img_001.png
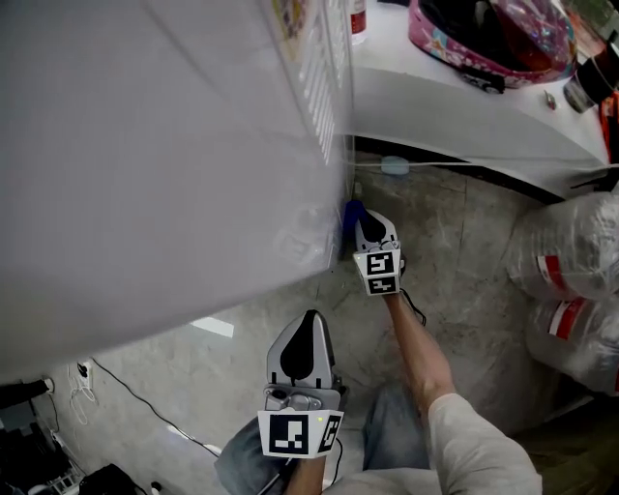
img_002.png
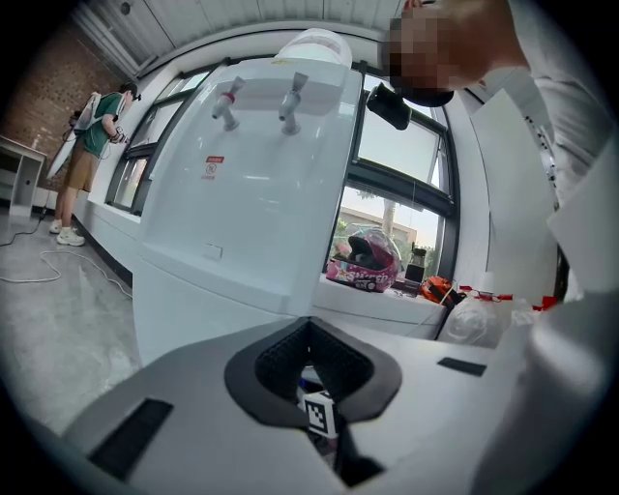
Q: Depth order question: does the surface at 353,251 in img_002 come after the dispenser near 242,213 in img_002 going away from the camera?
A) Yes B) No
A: A
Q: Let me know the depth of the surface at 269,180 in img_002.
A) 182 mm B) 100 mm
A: A
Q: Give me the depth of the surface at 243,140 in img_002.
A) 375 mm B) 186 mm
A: B
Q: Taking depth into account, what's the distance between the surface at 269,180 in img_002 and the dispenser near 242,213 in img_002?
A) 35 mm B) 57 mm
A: B
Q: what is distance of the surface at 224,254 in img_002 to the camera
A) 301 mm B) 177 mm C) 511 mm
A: B
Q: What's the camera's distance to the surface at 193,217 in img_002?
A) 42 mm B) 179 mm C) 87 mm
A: B
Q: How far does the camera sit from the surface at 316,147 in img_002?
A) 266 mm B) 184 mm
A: B
